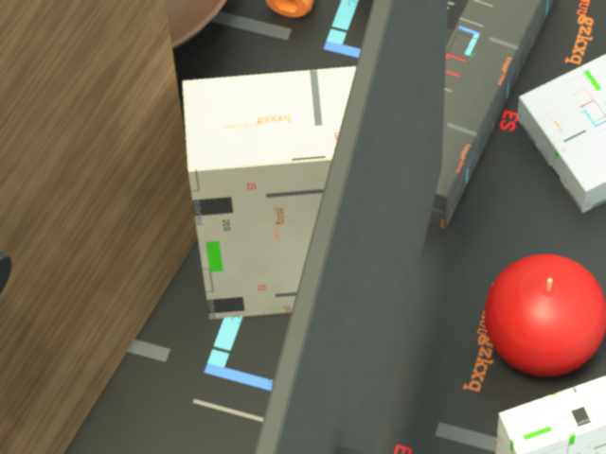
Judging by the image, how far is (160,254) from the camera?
1.399m

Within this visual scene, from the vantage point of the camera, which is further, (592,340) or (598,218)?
(598,218)

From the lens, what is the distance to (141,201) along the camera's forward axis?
4.363ft

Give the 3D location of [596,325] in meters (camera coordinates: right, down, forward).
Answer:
(0.165, 0.056, 1.363)

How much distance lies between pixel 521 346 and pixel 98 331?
0.777 feet

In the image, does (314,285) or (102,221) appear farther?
(102,221)

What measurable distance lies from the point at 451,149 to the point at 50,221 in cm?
30.8

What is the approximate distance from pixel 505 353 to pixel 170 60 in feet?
0.854

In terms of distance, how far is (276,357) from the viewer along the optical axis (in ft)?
4.637

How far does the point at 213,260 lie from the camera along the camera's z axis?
53.69 inches

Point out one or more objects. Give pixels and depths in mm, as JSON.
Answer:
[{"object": "box", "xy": [259, 180], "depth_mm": 1290}]

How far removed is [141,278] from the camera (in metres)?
1.385

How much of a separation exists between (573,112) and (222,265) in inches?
9.56

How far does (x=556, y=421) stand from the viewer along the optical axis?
50.89 inches

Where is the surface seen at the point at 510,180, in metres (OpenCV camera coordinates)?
(0.126, -0.028, 1.466)

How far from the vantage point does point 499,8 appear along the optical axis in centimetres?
148.1

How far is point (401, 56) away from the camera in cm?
105.7

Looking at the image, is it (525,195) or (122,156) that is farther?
(525,195)
